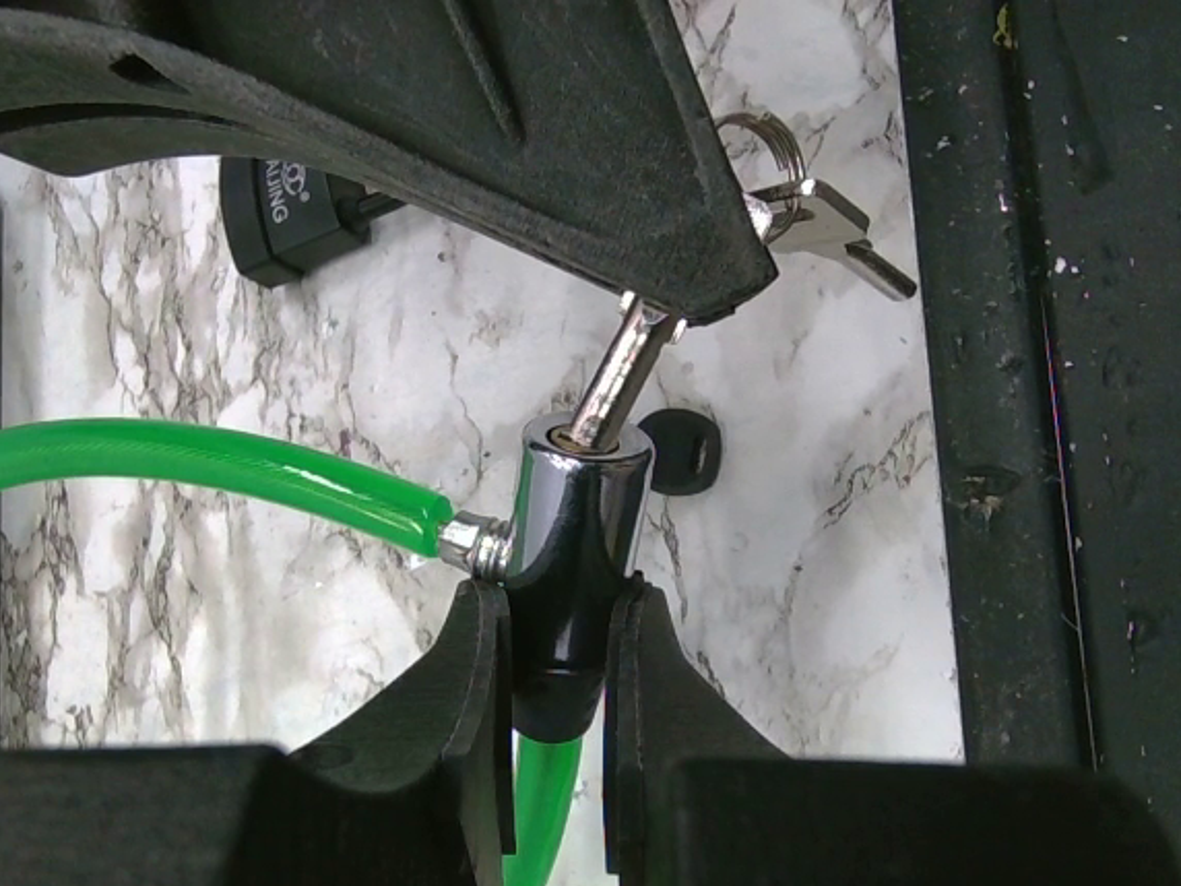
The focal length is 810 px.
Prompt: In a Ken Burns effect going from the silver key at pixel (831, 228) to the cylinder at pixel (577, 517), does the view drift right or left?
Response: left

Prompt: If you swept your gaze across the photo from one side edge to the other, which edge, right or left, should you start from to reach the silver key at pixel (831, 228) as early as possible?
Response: right

